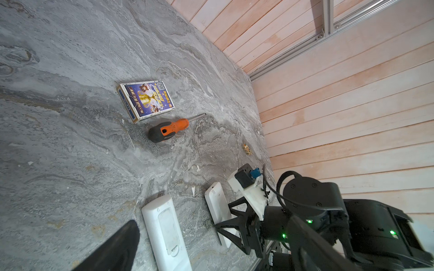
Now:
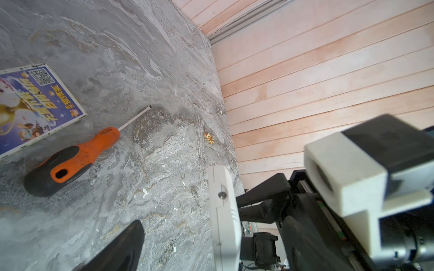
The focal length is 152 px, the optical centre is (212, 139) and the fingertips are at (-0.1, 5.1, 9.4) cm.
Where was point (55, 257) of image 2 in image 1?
[152, 179]
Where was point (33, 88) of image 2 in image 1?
[157, 90]
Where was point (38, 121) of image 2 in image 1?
[157, 105]
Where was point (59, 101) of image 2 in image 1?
[165, 98]
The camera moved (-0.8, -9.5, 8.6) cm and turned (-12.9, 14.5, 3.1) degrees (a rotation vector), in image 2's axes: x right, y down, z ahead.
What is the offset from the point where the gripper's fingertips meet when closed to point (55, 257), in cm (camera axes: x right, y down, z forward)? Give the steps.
Match in image 1: (152, 179)
Lens distortion: small
Without the rotation = (152, 179) rotated by (12.9, -14.5, -3.1) degrees = (107, 151)
Parallax in y = 151 - 257 = -106 px
Pixels from centre = 151 - 139 = 12 px
Depth = (focal length * move down - pixels from centre * move ahead) / parallax = (152 * (-9.5) - 12 * 8.6) / (-106) = (-1444 - 103.2) / (-106) = -1547.2 / (-106) = 14.6 cm
Right of the camera: about -15.1 cm
Down from the camera: about 10.6 cm
From the fingertips = (right, down, depth) - fingertips = (-15.1, 10.6, 14.6) - (-0.1, 5.1, 9.4) = (-15.0, 5.5, 5.2) cm
Would the fingertips close on that exact spot? no
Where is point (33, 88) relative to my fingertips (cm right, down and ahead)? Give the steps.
Match in image 1: (157, 90)
Lens distortion: small
Without the rotation = (157, 90) rotated by (12.9, -14.5, -3.1) degrees = (93, 42)
Parallax in x = 93 - 33 = 60 px
Pixels from centre = 93 - 212 = -119 px
Depth = (focal length * move right - pixels from centre * move ahead) / parallax = (152 * (-0.8) - (-119) * 8.6) / 60 = (-121.6 - (-1023.4)) / 60 = 901.8 / 60 = 15.0 cm
Right of the camera: about -17.6 cm
Down from the camera: about -4.8 cm
From the fingertips = (right, down, depth) - fingertips = (-17.6, -4.8, 15.0) - (-0.1, 5.1, 9.4) = (-17.5, -9.9, 5.6) cm
Would the fingertips close on that exact spot? no
